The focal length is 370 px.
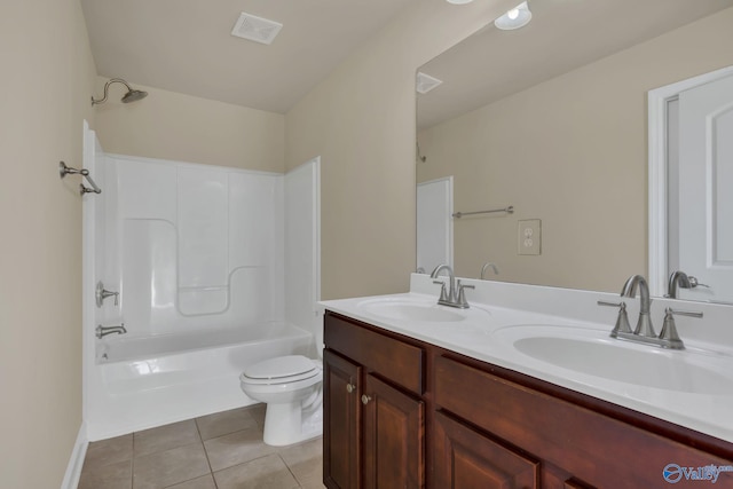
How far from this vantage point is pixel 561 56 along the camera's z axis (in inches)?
54.1

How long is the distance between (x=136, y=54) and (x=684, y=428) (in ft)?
10.8

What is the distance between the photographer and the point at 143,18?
2.15 metres

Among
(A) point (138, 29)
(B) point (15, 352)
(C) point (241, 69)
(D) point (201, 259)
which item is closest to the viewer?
(B) point (15, 352)

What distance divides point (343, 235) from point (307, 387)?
1.02 m

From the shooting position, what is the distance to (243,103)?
341 cm

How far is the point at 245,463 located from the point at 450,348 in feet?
5.23

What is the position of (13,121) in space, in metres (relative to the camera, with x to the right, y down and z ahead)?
(-1.00, -0.35, 1.04)

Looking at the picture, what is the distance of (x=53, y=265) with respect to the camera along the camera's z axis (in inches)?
58.2

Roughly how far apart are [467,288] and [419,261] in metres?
0.35

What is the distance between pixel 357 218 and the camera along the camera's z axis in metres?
2.42

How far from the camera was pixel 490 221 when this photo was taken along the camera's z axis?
5.36 feet

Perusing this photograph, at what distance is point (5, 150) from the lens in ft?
3.20

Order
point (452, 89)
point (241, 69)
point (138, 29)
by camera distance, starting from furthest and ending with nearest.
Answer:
point (241, 69) → point (138, 29) → point (452, 89)

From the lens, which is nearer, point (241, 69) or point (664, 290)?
point (664, 290)

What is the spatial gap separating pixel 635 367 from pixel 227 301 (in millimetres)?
3206

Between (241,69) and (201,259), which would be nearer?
(241,69)

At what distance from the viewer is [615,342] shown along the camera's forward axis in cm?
100

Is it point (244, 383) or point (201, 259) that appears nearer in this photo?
point (244, 383)

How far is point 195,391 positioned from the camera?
100 inches

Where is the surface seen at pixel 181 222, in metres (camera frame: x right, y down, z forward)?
(-1.63, -0.19, 3.24)

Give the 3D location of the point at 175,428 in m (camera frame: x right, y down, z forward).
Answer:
(-1.23, 1.19, 2.36)

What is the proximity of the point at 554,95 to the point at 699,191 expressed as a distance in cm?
60
